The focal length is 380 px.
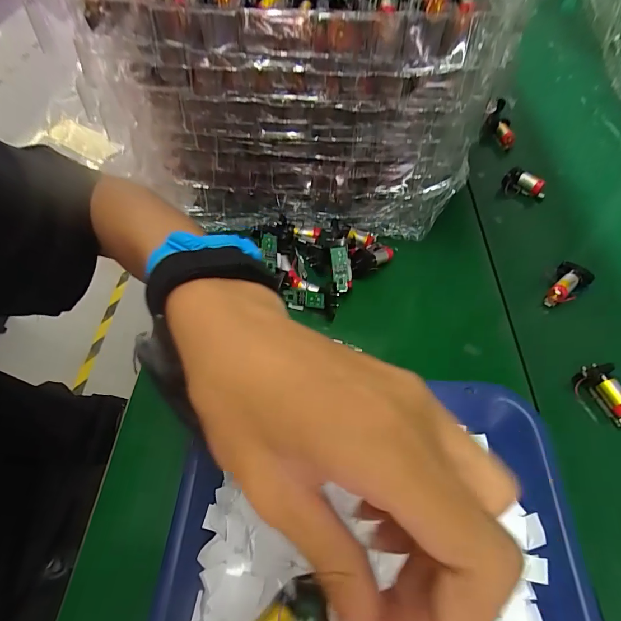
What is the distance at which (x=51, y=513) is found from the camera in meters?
0.296

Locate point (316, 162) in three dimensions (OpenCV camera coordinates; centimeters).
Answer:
(0.5, -13.6, 37.3)

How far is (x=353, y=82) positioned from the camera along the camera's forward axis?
0.295m

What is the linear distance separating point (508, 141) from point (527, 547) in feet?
1.738

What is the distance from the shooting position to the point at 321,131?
33.8 cm

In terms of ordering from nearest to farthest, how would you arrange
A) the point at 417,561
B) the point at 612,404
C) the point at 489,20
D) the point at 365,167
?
1. the point at 417,561
2. the point at 489,20
3. the point at 612,404
4. the point at 365,167

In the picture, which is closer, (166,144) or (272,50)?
(272,50)

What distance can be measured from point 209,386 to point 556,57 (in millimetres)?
1019

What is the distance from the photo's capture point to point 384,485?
88 millimetres

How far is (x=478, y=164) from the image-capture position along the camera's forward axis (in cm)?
59.5

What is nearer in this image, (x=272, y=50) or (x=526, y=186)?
(x=272, y=50)

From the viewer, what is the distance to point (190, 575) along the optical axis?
211 mm

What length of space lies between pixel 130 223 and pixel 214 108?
0.135 meters

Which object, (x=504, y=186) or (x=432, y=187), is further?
(x=504, y=186)

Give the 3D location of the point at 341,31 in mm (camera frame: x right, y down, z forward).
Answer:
(21, -184, 276)

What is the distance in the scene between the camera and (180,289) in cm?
16.5

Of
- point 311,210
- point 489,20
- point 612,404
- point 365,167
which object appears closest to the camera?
point 489,20

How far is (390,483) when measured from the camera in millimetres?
88

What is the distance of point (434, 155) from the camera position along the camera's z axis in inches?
14.10

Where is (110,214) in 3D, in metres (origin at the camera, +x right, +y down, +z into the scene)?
(-0.133, -0.061, 0.259)

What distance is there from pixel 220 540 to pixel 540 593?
20.1 centimetres

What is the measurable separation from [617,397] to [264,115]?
14.57 inches

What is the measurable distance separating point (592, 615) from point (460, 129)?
0.351 meters
